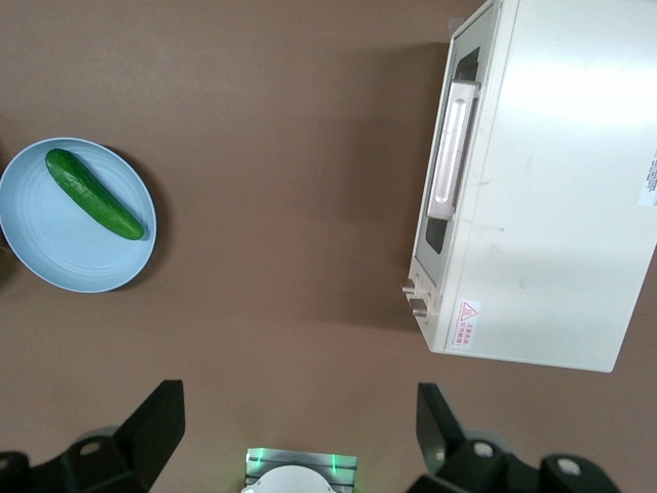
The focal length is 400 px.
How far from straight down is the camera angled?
15°
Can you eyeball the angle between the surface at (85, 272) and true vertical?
69°
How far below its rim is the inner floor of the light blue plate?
1.7 cm
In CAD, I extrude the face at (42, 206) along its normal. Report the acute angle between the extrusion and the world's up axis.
2°
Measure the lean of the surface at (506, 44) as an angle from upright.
77°
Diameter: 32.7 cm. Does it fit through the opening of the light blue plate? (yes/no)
No
